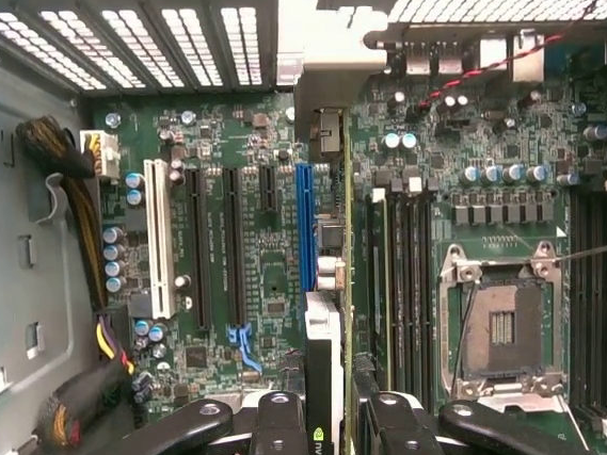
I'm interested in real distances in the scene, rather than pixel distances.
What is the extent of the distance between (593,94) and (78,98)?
297 mm

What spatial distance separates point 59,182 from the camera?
193 mm

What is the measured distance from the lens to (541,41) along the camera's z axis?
0.219 metres

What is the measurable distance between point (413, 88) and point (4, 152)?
0.205 meters

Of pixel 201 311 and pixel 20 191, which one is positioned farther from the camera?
pixel 201 311

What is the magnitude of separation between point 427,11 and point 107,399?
239 mm

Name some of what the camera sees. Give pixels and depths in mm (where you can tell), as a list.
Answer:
- motherboard [258,141]: 240 mm
- gpu [322,332]
- open CPU socket [499,327]: 251 mm

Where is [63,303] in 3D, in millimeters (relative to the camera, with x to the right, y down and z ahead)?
(-119, 38, 205)

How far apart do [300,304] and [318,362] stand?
0.387 ft

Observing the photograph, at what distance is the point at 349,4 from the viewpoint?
0.145 m

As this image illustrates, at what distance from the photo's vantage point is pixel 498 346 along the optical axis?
0.250m

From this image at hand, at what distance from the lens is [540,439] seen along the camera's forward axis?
86 mm

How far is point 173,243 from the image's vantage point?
0.237 metres

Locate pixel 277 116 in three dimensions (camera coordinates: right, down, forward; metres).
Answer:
(-0.015, -0.063, 0.241)

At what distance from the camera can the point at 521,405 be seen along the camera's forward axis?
241 millimetres

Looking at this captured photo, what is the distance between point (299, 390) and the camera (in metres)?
0.120

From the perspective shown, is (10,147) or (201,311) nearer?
(10,147)

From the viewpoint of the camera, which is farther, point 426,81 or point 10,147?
point 426,81
